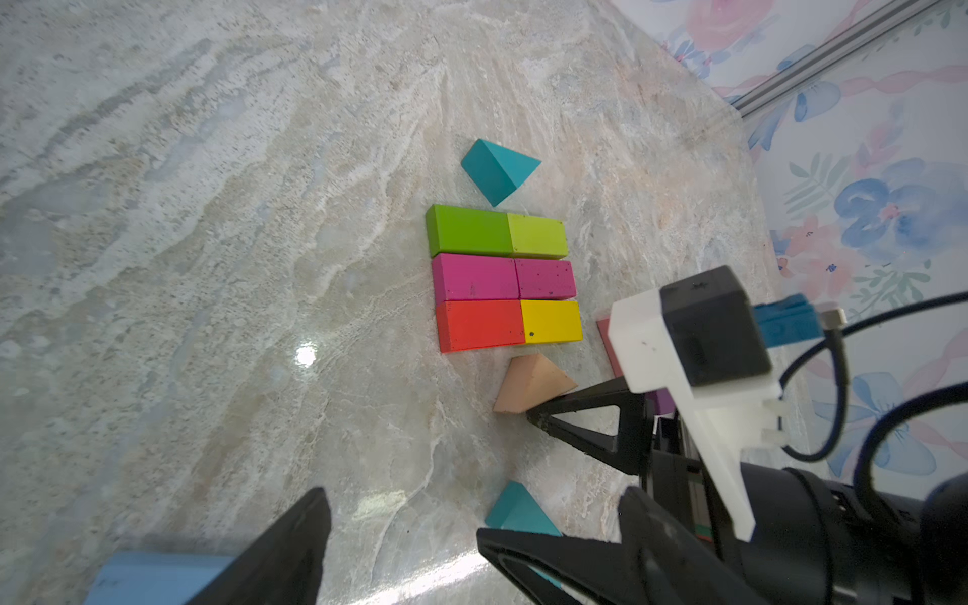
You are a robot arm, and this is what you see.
(1) In this picture, the teal block @ (499, 169) is left of the gripper or right?
A. left B. right
Solution: B
(2) what correction lines the end effector up with the purple block @ (469, 278)? horizontal and vertical
(Unit: metres)
Solution: Left by 0.005 m, up by 0.004 m
(3) From the fingertips, how far forward (along the gripper axis) is the purple block @ (469, 278)?
A. 0.203 m B. 0.101 m C. 0.143 m
Solution: C
(4) How much more forward travel do the fingers need to be level with the teal block @ (499, 169)?
A. 0.298 m B. 0.125 m C. 0.460 m D. 0.193 m
Solution: D
(5) How far are the tips of the gripper jaws from the long block @ (475, 324)?
A. 0.033 m B. 0.128 m C. 0.065 m
Solution: B
